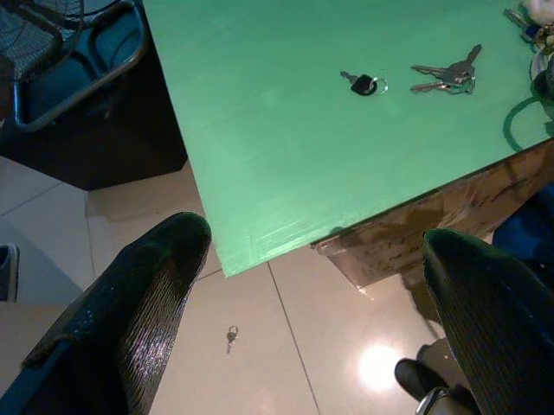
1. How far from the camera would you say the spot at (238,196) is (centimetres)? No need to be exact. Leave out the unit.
34
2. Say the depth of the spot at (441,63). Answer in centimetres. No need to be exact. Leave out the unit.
32
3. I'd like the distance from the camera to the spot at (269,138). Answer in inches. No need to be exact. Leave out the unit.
14
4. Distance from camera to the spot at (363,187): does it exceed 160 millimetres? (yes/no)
Yes
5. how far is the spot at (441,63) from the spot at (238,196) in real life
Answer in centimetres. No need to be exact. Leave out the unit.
23
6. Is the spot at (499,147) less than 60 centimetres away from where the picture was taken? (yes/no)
Yes
